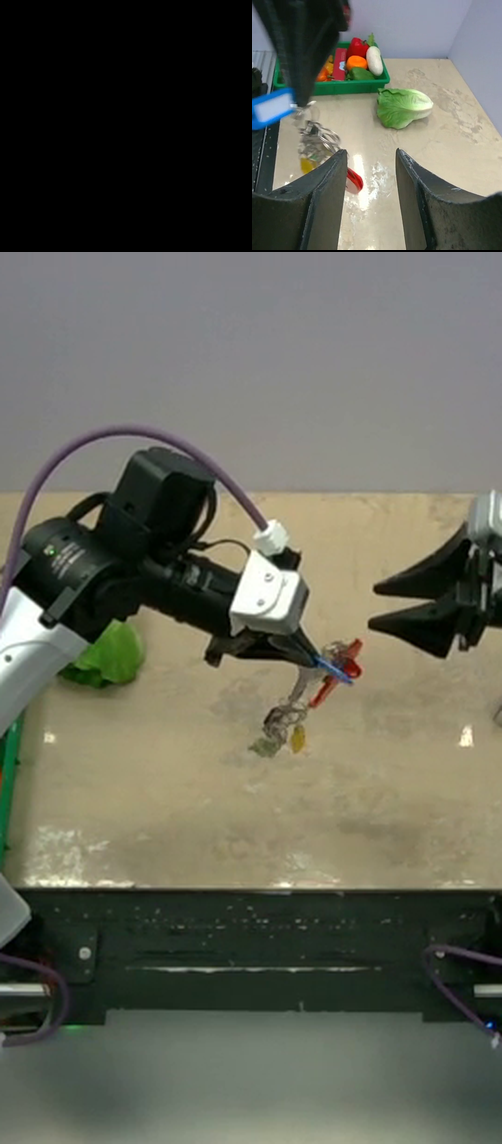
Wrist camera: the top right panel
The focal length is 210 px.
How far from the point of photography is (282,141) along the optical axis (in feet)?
1.846

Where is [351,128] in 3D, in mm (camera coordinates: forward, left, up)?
(623, 77, -10)

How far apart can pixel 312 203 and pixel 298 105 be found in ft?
0.411

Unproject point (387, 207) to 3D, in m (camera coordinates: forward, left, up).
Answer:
(0.490, -0.024, -0.200)

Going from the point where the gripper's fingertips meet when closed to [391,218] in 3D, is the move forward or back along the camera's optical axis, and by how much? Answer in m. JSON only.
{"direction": "forward", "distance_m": 0.328}

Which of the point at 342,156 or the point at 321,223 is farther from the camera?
the point at 342,156

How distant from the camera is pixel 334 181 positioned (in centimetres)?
9.8

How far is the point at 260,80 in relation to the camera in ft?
1.788

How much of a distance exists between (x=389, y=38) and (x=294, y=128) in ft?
1.732

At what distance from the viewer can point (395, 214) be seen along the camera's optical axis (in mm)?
483

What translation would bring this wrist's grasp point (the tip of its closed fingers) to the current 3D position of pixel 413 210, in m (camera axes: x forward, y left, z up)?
(-0.064, -0.020, -0.015)

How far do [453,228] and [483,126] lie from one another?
2.430 ft

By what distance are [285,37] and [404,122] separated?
508 mm

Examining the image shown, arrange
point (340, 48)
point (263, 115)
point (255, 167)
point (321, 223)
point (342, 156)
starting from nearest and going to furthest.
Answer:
1. point (321, 223)
2. point (342, 156)
3. point (263, 115)
4. point (255, 167)
5. point (340, 48)

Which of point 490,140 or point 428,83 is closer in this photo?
point 490,140

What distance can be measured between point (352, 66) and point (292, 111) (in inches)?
23.12

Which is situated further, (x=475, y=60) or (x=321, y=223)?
(x=475, y=60)

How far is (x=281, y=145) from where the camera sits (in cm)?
55.3

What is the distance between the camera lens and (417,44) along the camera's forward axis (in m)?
0.889

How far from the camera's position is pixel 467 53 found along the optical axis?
2.757 feet

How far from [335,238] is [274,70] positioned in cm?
77.1

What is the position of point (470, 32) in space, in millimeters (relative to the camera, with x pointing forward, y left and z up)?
(815, -369, 363)

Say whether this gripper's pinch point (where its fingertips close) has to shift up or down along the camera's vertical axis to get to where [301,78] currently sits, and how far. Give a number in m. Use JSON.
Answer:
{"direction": "up", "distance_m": 0.058}

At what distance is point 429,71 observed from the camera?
0.862 m

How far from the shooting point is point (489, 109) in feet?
2.424

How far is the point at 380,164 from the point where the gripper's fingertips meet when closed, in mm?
422

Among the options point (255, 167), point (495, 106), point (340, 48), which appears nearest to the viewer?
point (255, 167)
